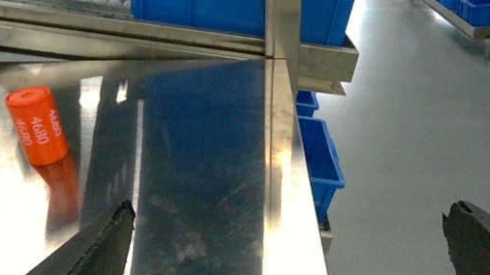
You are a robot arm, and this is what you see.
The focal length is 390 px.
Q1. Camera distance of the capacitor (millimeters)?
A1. 425 mm

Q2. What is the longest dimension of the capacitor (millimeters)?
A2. 91 mm

